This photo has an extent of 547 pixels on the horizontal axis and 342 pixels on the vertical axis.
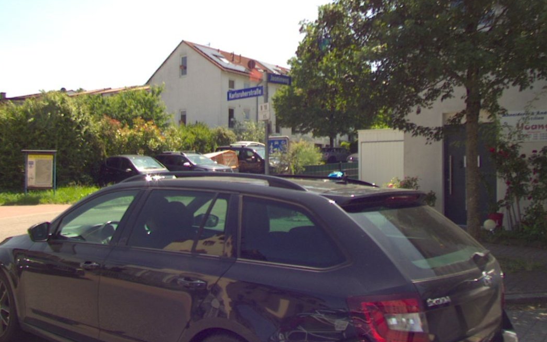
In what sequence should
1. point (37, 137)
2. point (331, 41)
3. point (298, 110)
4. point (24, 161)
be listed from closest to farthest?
1. point (331, 41)
2. point (24, 161)
3. point (37, 137)
4. point (298, 110)

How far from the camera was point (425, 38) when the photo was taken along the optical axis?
684 cm

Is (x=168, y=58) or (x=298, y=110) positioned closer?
(x=298, y=110)

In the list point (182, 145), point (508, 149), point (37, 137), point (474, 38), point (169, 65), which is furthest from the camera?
point (169, 65)

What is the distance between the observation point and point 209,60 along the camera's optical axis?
51.3m

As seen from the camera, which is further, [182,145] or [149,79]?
[149,79]

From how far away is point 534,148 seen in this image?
1031 centimetres

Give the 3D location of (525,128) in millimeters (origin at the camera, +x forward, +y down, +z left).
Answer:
(10327, -797, -4746)

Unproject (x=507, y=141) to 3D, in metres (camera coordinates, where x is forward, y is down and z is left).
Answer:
(10.36, -0.55, -4.44)

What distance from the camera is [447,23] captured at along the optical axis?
6.22 m

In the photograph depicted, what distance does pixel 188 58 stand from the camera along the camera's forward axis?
52.4m

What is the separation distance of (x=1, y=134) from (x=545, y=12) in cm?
1854

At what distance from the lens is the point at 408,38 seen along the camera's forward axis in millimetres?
6359

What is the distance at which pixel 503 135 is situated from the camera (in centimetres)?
1027

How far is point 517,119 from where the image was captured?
10488 millimetres

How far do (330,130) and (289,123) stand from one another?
20.5 feet

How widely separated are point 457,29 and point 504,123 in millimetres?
4906

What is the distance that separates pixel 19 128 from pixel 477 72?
1709 centimetres

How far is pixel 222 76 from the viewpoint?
50.0 m

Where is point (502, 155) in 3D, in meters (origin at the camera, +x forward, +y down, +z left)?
(9.51, -0.28, -3.98)

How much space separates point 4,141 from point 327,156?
29101 mm

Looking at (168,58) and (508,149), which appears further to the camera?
(168,58)

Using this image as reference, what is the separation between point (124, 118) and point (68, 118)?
33.1 ft
